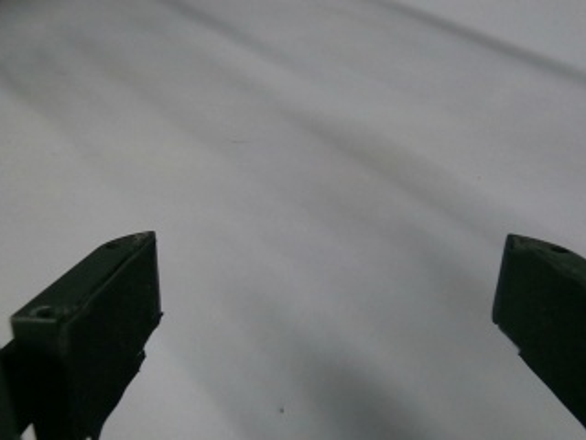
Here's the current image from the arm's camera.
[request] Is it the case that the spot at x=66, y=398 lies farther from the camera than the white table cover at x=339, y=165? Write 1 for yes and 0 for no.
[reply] 0
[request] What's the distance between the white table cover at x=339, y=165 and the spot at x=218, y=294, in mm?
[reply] 86 millimeters
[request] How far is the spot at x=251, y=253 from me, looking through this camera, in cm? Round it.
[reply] 18 centimeters
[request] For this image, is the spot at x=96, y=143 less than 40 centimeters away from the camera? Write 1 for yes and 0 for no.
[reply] 1
